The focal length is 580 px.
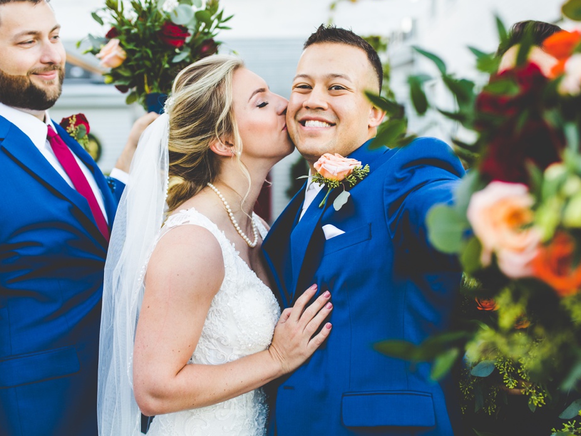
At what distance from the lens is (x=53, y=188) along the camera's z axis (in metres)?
2.37

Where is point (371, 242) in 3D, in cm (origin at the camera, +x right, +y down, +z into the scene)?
(29, 8, 214)

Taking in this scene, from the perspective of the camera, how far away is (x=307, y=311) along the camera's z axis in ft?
7.31

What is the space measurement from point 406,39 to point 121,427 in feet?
49.3

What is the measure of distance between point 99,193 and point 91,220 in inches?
17.3

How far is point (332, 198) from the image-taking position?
2.32 metres

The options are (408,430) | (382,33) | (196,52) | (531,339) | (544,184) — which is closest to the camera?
(544,184)

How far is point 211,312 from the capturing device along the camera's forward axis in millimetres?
2399

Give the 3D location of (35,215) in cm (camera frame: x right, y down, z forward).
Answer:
(-104, -1, 227)

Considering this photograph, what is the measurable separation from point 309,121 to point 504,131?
165cm

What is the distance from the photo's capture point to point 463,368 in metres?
2.40

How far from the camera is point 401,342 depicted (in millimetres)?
977

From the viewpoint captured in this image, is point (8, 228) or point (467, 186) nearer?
point (467, 186)

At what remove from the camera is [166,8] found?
3504 mm

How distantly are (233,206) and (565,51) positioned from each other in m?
1.87

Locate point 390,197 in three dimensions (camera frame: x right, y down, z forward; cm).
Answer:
(35, -8, 210)

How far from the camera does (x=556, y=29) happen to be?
236cm

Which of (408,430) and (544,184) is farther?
(408,430)

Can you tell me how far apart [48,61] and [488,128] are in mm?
2206

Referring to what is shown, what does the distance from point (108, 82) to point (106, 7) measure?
45 cm

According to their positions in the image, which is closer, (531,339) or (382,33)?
(531,339)

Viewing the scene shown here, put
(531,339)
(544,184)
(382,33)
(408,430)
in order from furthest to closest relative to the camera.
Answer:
(382,33) → (408,430) → (531,339) → (544,184)

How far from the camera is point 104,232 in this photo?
8.63 feet
